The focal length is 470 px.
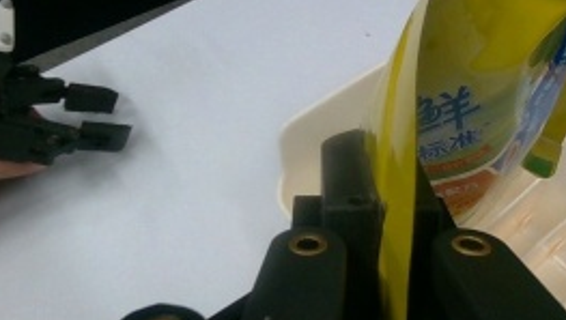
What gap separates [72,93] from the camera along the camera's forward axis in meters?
0.40

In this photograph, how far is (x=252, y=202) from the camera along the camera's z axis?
0.36 m

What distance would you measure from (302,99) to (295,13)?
12.9 centimetres

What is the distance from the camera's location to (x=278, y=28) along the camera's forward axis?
1.599 feet

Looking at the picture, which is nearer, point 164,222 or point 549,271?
point 549,271

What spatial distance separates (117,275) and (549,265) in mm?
295

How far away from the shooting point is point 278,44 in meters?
0.47

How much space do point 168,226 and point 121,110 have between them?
0.14m

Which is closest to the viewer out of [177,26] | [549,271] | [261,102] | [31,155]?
[549,271]

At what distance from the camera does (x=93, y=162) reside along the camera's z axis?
1.333 feet

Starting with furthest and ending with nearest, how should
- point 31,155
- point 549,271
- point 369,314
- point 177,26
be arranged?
point 177,26 > point 31,155 > point 549,271 > point 369,314

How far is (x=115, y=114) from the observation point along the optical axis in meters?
0.44

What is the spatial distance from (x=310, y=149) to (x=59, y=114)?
26.7 centimetres

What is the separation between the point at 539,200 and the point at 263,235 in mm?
187

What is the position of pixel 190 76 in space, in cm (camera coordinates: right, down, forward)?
(-8.9, -8.2, 46.0)

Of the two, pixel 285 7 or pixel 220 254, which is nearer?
pixel 220 254

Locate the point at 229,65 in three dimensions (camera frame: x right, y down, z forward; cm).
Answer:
(-5.2, -9.3, 46.2)

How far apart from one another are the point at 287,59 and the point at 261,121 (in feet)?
0.27

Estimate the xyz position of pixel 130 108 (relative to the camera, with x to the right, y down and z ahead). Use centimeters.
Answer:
(-14.0, -4.8, 44.1)

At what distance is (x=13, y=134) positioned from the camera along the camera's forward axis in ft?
1.08

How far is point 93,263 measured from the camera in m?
0.35

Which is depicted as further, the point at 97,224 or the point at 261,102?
the point at 261,102

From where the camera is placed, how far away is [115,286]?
335mm
